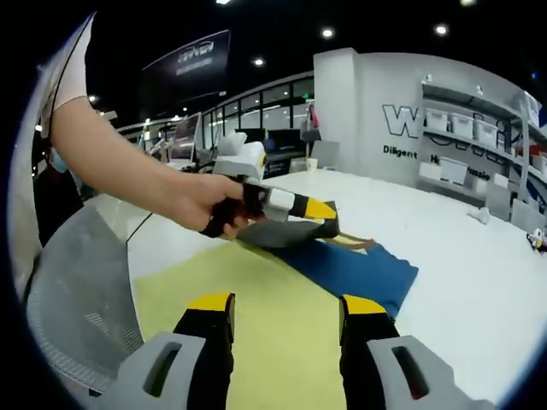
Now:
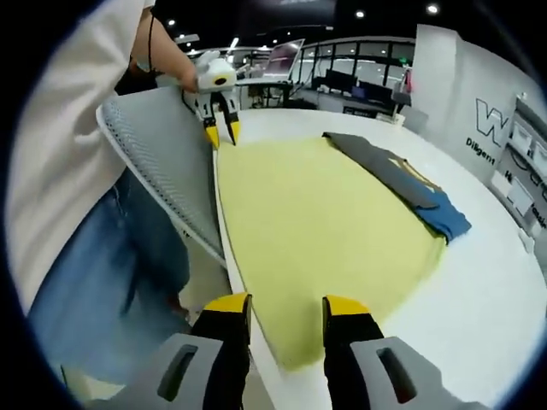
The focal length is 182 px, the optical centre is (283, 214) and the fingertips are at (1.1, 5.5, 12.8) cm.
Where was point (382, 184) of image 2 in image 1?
[313, 282]
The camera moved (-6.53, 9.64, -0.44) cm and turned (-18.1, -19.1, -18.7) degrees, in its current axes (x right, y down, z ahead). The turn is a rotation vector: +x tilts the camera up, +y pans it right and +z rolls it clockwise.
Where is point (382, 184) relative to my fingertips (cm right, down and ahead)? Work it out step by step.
In image 1: (313, 282)
Lens distortion: too large to triangulate
Depth by eye ≈ 27.8 cm
Right of the camera ≈ 17.1 cm
Down from the camera ≈ -5.2 cm
From the fingertips = (right, down, depth) - fingertips = (17.1, -5.2, 27.8) - (1.1, 5.5, 12.8) = (16.0, -10.7, 15.0) cm
Would the fingertips close on that exact spot? no
